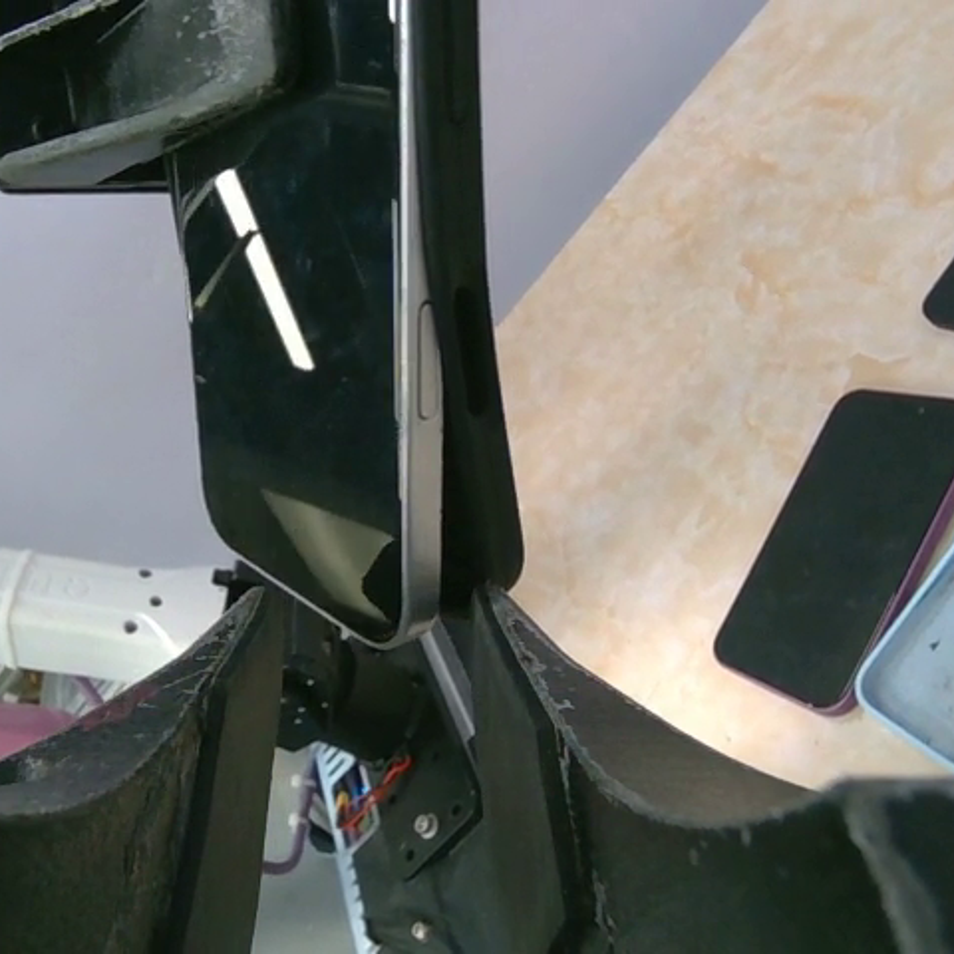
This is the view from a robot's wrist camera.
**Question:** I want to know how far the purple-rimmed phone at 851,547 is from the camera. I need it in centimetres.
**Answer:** Roughly 37.1 centimetres from the viewpoint.

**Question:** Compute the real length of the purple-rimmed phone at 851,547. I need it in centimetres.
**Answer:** About 14.6 centimetres, I think.

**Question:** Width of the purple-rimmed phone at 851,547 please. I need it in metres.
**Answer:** 0.069 metres

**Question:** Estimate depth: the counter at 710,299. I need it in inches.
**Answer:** I'd say 20.8 inches.

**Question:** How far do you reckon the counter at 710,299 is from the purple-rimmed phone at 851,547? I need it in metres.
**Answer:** roughly 0.211 metres

